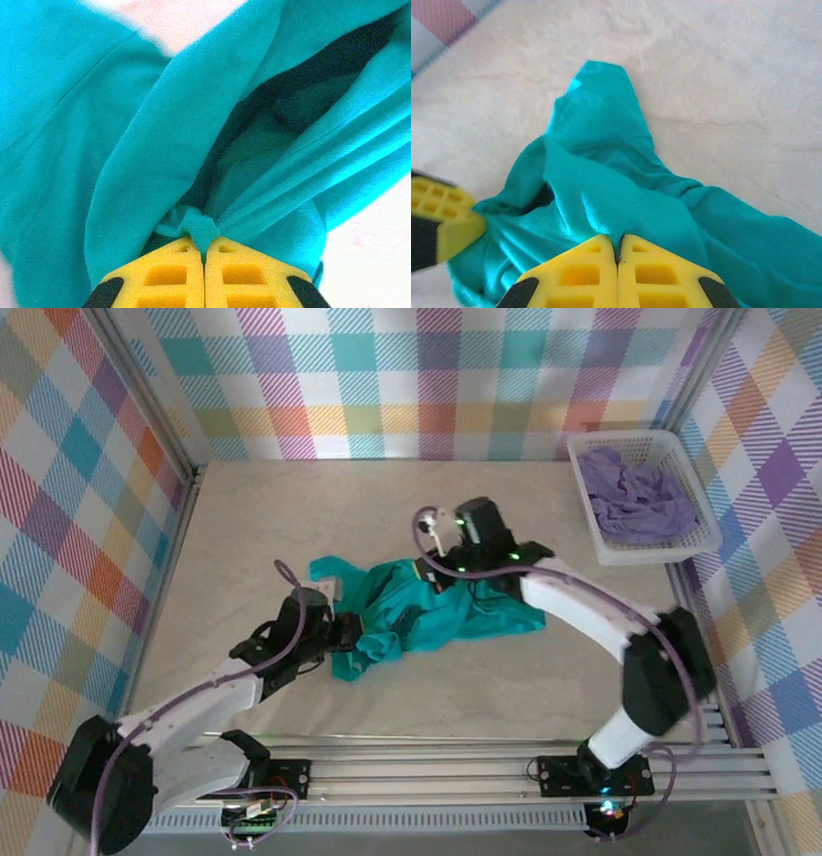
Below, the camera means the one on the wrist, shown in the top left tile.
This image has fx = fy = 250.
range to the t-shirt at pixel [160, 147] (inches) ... 4.0
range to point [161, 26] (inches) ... 9.0
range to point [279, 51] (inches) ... 3.8
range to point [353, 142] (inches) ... 3.7
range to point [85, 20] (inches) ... 7.8
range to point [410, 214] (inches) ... 13.7
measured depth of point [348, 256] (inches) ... 10.5
